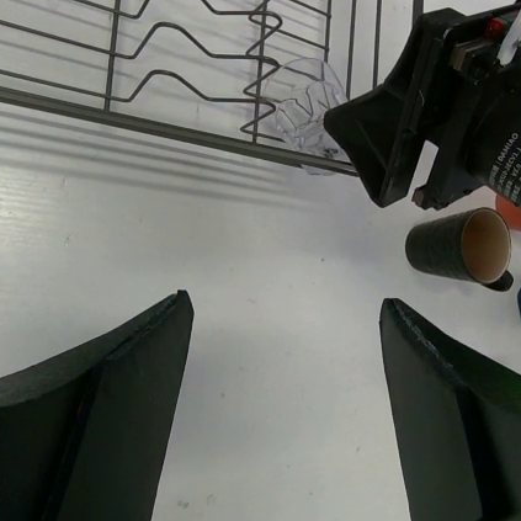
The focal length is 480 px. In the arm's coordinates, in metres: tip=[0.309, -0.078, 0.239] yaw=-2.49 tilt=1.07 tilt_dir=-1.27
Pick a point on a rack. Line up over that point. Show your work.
Rack: pixel (35, 97)
Going straight down, the gripper lands at: (125, 296)
Error right in the image ≈ -0.066 m
Error up in the image ≈ 0.126 m
Image right, in the arm's axes = (cos(yaw), sin(yaw)) = (cos(-2.49), sin(-2.49)) = (-0.795, -0.606)
Image up, in the arm's axes = (-sin(yaw), cos(yaw)) = (0.606, -0.795)
Move = error right · image right + error up · image up = -0.066 · (-0.795, -0.606) + 0.126 · (0.606, -0.795) = (0.129, -0.060) m
Target = tip + move = (0.309, -0.078) + (0.129, -0.060) = (0.438, -0.138) m
Distance to move = √(0.129² + (-0.060)²) = 0.142 m
Lined up before the move (within 0.02 m)? 0.142 ≥ 0.02, so no
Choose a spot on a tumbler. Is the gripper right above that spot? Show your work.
Tumbler: pixel (303, 105)
Going straight down, the gripper lands at: (125, 296)
Error right in the image ≈ 0.139 m
Error up in the image ≈ 0.168 m
Image right, in the arm's axes = (cos(yaw), sin(yaw)) = (cos(-2.49), sin(-2.49)) = (-0.795, -0.606)
Image up, in the arm's axes = (-sin(yaw), cos(yaw)) = (0.606, -0.795)
Move = error right · image right + error up · image up = 0.139 · (-0.795, -0.606) + 0.168 · (0.606, -0.795) = (-0.009, -0.218) m
Target = tip + move = (0.309, -0.078) + (-0.009, -0.218) = (0.300, -0.296) m
Distance to move = √((-0.009)² + (-0.218)²) = 0.218 m
Lined up (within 0.02 m)? 0.218 ≥ 0.02, so no
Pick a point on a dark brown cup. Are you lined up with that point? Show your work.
Dark brown cup: pixel (462, 246)
Going straight down, the gripper lands at: (125, 296)
Error right in the image ≈ 0.258 m
Error up in the image ≈ 0.046 m
Image right, in the arm's axes = (cos(yaw), sin(yaw)) = (cos(-2.49), sin(-2.49)) = (-0.795, -0.606)
Image up, in the arm's axes = (-sin(yaw), cos(yaw)) = (0.606, -0.795)
Move = error right · image right + error up · image up = 0.258 · (-0.795, -0.606) + 0.046 · (0.606, -0.795) = (-0.177, -0.193) m
Target = tip + move = (0.309, -0.078) + (-0.177, -0.193) = (0.132, -0.271) m
Distance to move = √((-0.177)² + (-0.193)²) = 0.262 m
Lined up (within 0.02 m)? 0.262 ≥ 0.02, so no
